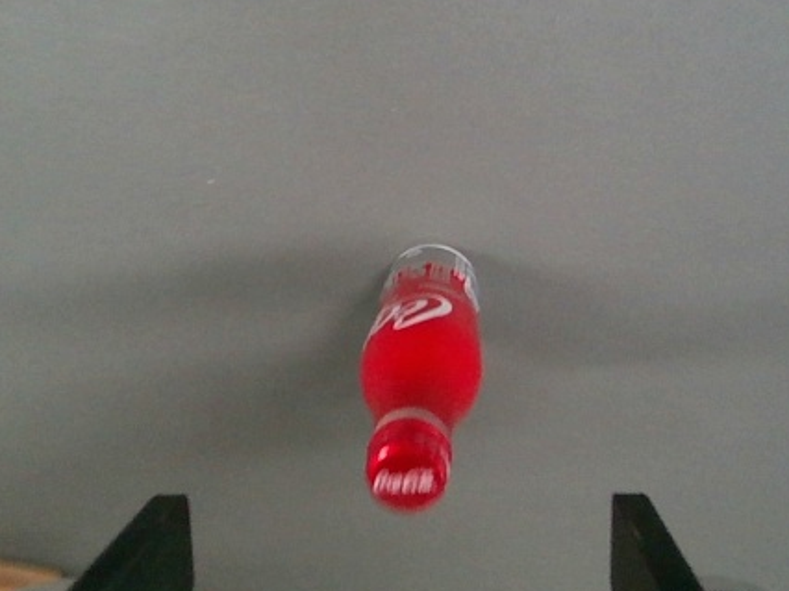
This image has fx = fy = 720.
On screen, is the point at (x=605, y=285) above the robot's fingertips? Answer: yes
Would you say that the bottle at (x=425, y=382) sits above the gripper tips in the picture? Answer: yes
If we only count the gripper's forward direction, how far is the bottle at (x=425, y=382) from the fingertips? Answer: 9.9 centimeters
